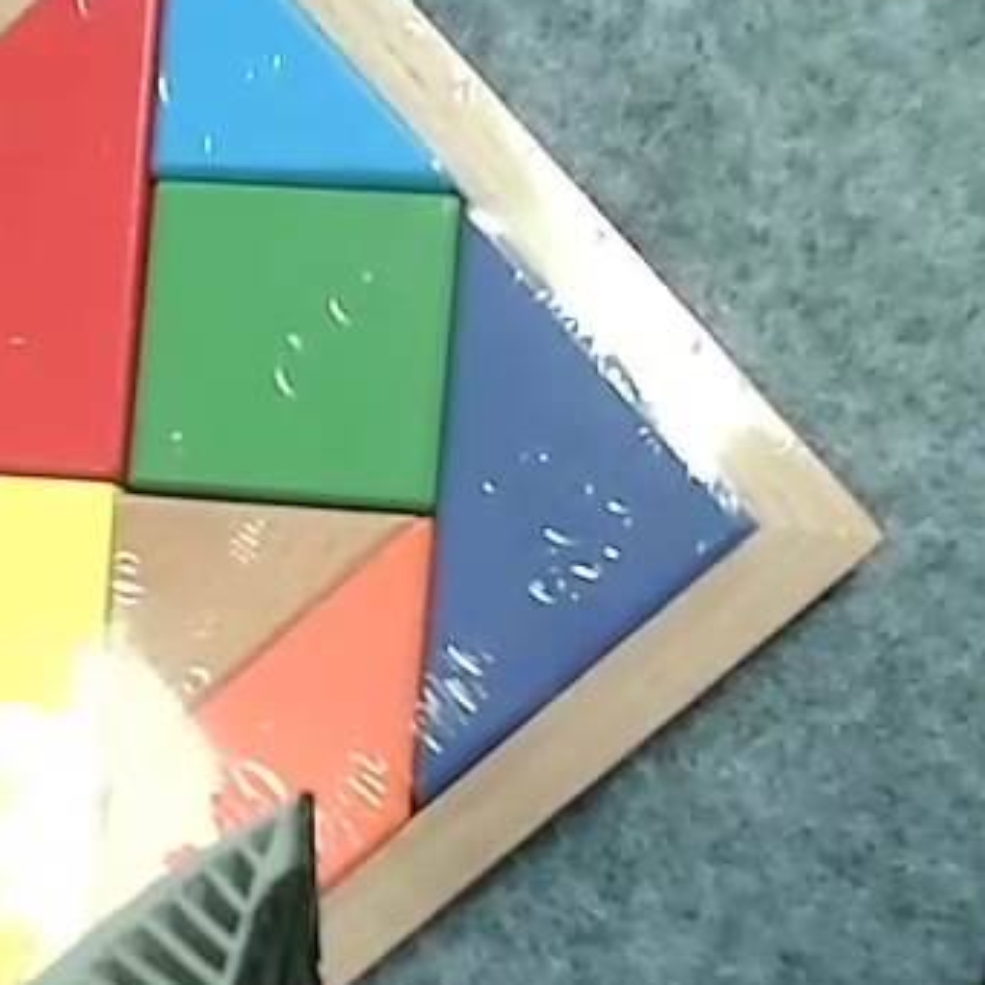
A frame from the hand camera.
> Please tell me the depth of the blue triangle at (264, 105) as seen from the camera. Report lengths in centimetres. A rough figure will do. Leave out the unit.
19
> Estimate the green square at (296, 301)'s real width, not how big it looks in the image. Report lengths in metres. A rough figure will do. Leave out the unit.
0.04
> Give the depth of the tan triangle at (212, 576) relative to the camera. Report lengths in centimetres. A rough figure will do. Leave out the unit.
19
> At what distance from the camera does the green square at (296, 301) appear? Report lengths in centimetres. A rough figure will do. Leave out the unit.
19
